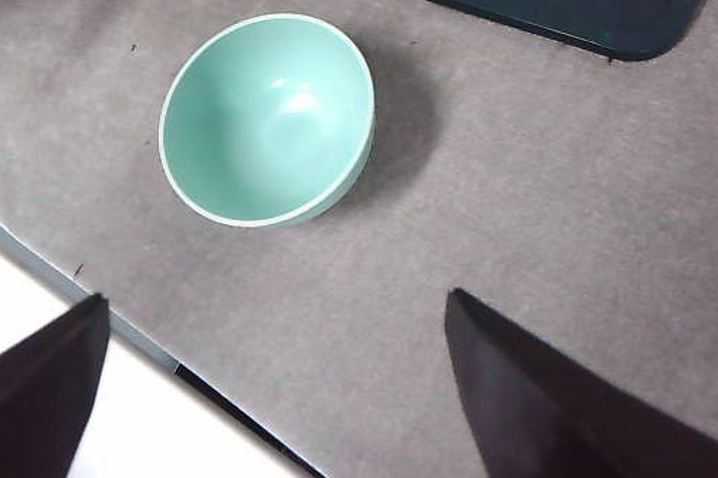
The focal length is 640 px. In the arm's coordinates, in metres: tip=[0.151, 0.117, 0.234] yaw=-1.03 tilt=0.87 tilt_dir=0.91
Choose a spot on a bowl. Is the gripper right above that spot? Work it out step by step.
Bowl: pixel (266, 121)
Going straight down, the gripper lands at: (453, 395)
Error right in the picture ~ -0.094 m
Error up in the picture ~ 0.158 m
Picture right, in the arm's axes = (cos(yaw), sin(yaw)) = (cos(-1.03), sin(-1.03)) = (0.515, -0.857)
Picture up, in the arm's axes = (-sin(yaw), cos(yaw)) = (0.857, 0.515)
Move = error right * picture right + error up * picture up = -0.094 * (0.515, -0.857) + 0.158 * (0.857, 0.515) = (0.087, 0.162) m
New position = tip + move = (0.151, 0.117) + (0.087, 0.162) = (0.238, 0.279) m
Distance to move = sqrt(0.087**2 + 0.162**2) = 0.184 m
Lined up (within 0.02 m)? 0.184 >= 0.02, so no
